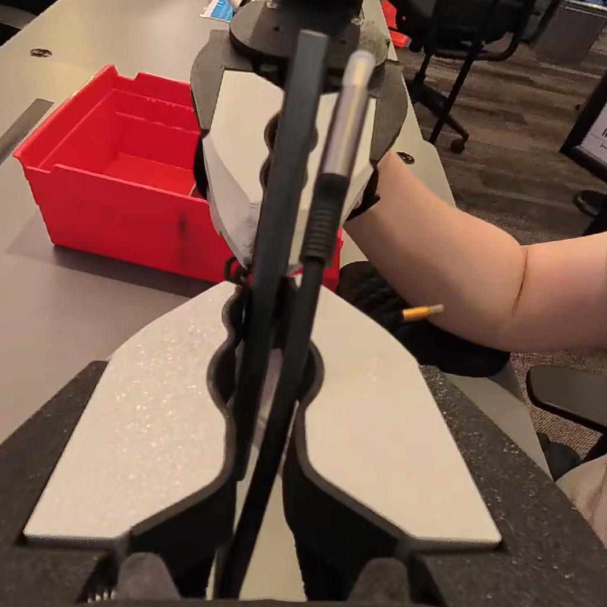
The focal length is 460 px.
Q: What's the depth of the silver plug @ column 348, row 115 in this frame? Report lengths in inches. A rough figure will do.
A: 4
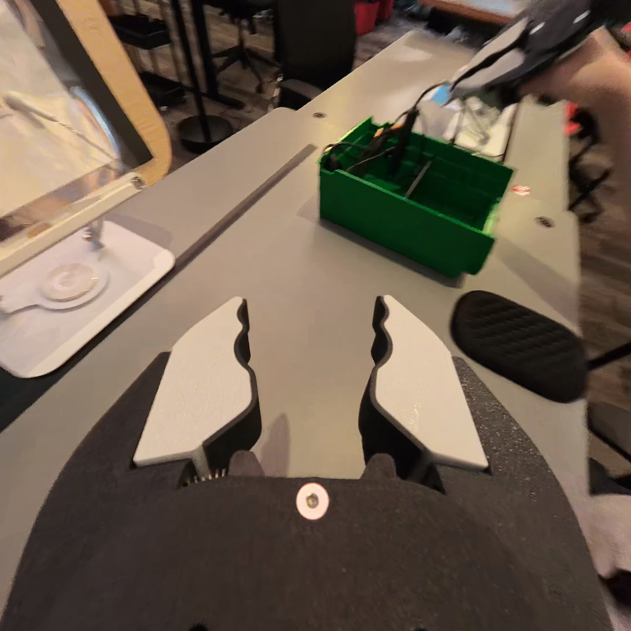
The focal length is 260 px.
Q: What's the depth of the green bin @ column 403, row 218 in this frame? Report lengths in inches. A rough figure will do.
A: 16
